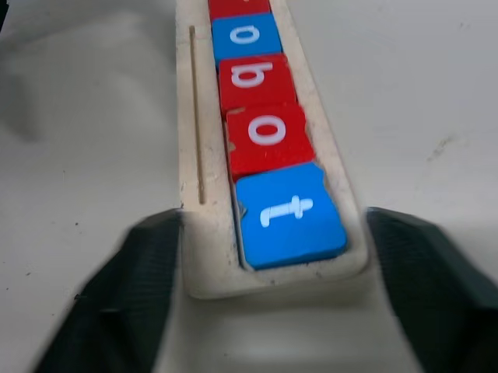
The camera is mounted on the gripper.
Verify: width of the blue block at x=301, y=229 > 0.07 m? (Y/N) N
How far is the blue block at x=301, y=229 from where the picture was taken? around 0.095 m
